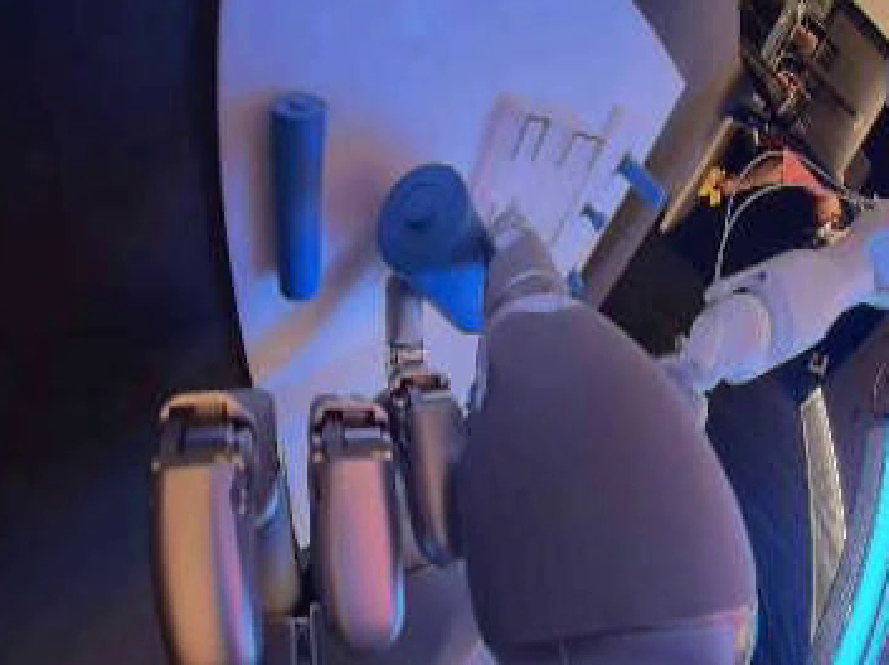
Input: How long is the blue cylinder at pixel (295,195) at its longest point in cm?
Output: 4.8 centimeters
